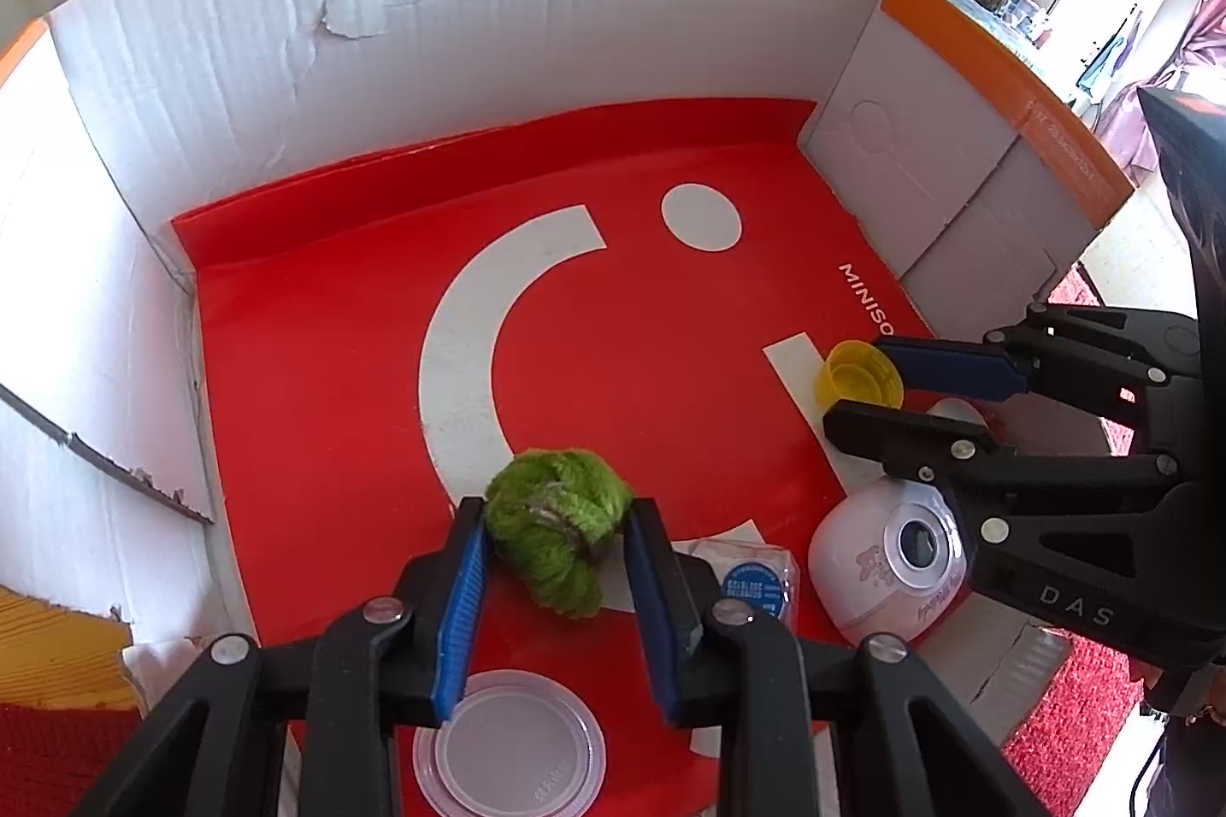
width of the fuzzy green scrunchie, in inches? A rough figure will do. 1 in
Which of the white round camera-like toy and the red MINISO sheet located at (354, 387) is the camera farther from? the red MINISO sheet
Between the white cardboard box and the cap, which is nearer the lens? the white cardboard box
